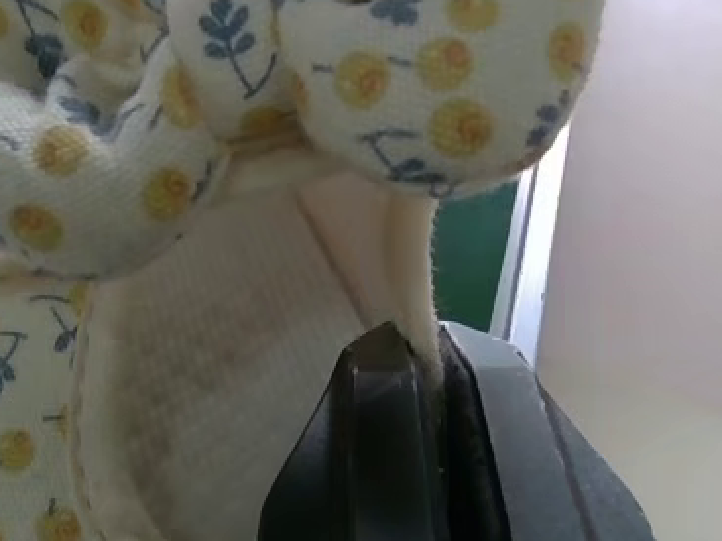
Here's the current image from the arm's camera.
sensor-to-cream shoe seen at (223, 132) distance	7.3 cm
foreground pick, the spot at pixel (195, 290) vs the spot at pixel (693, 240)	the spot at pixel (195, 290)
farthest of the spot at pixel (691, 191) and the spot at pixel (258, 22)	the spot at pixel (691, 191)
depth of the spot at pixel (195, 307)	10.8 cm
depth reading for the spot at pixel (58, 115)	7.7 cm
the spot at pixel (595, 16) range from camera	6.3 cm
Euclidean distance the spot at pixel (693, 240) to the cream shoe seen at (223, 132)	21.1 cm
